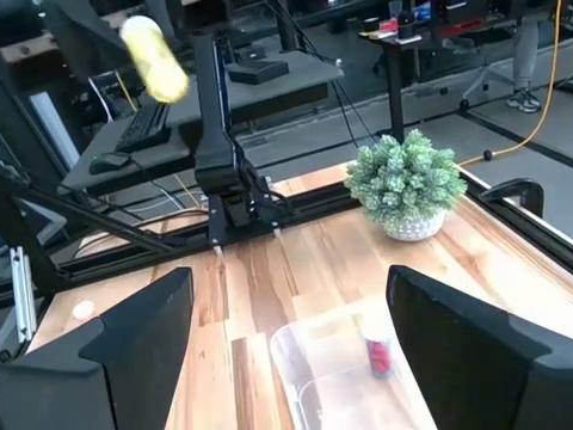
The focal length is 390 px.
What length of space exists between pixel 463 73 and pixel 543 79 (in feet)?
2.249

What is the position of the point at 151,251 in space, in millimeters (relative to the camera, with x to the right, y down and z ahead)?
(-241, 65, 670)

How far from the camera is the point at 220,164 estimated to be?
588 millimetres

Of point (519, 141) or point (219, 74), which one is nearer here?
point (219, 74)

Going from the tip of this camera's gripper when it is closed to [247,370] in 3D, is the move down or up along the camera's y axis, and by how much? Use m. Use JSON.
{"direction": "down", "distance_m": 0.160}

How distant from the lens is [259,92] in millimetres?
1002

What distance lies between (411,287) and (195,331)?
1.522ft

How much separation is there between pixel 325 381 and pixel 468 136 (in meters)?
2.730

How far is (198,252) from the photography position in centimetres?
66.7

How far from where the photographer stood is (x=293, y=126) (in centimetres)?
367.3

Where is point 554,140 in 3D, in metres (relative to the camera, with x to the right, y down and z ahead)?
(1.631, -0.457, 2.464)

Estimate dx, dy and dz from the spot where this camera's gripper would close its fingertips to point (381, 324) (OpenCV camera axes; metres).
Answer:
(0.088, 0.087, 0.270)

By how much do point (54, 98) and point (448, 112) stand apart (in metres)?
3.230

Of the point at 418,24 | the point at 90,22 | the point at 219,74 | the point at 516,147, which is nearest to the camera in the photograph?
the point at 90,22

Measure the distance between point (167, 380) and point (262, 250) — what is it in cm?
55.4

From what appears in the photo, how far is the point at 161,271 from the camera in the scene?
64.4 centimetres

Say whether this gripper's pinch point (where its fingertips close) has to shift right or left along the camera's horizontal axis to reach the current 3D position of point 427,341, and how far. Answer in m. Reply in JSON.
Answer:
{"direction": "right", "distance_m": 0.028}

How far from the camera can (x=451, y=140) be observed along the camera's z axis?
2.769 meters

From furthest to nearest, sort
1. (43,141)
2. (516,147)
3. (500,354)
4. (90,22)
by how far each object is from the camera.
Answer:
1. (43,141)
2. (516,147)
3. (90,22)
4. (500,354)

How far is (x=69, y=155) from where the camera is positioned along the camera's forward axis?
10.272ft

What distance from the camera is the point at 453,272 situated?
0.505 m

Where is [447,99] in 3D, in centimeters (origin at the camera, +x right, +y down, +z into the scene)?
(137.1, -99.1, 341.1)

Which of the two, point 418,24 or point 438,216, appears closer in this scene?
point 438,216

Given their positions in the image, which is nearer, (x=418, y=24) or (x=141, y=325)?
(x=141, y=325)

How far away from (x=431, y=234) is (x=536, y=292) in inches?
5.69

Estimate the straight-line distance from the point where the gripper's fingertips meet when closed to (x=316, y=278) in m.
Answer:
0.447

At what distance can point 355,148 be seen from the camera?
292.5cm
